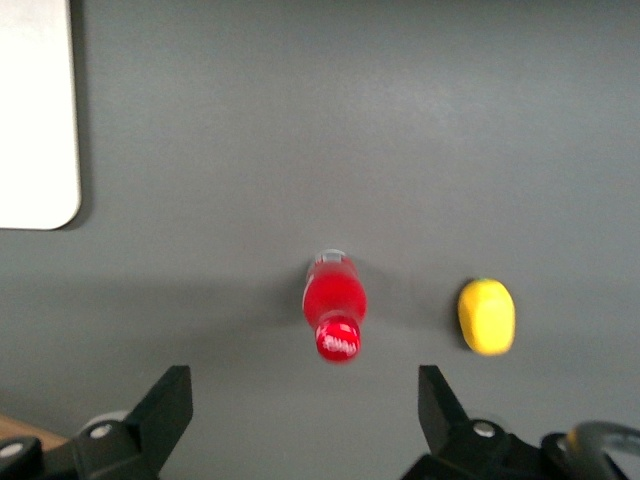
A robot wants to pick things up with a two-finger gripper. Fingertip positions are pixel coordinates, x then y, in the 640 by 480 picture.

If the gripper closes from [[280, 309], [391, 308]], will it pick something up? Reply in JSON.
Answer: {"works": true}

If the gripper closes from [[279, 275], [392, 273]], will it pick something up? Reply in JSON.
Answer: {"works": false, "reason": "misses"}

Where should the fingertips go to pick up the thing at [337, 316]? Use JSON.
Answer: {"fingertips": [[299, 331], [372, 319]]}

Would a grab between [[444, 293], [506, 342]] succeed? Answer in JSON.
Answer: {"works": true}

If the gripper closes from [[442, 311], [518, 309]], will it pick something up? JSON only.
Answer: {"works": true}

